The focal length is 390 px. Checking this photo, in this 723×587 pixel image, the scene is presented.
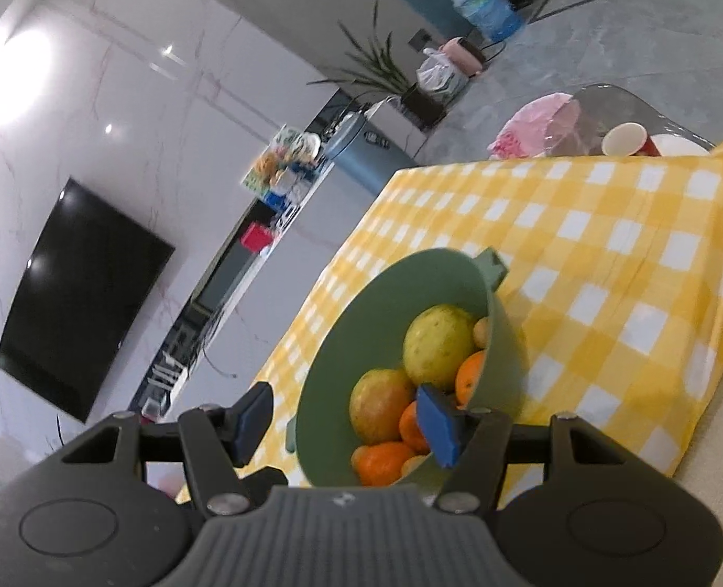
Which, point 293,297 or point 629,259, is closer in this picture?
point 629,259

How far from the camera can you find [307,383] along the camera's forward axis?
1.124 ft

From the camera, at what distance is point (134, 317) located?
5.780 ft

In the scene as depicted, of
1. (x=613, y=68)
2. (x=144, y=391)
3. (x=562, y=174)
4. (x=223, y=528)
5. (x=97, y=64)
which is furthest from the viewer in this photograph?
(x=144, y=391)

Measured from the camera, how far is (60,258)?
154.6 cm

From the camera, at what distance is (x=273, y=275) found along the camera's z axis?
179.3cm

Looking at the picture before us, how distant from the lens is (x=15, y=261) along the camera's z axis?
150.4 centimetres

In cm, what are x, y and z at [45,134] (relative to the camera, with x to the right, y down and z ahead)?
(-162.8, -83.7, 141.9)

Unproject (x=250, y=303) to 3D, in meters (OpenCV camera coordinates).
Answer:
(-0.515, 0.049, 1.788)

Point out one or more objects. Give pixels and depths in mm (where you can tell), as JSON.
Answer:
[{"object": "bowl", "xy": [403, 290], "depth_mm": 339}, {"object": "pink bag", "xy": [539, 123]}, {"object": "cup", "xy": [626, 140], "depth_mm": 452}]

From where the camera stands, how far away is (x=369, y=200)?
73.07 inches

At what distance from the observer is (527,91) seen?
4.412ft

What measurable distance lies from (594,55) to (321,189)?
1330 millimetres

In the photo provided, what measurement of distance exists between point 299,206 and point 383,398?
162.1 centimetres

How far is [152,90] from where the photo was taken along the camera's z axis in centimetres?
158.5

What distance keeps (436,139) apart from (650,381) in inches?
72.21

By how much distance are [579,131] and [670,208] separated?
17.64 inches

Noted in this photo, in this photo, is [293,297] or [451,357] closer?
[451,357]
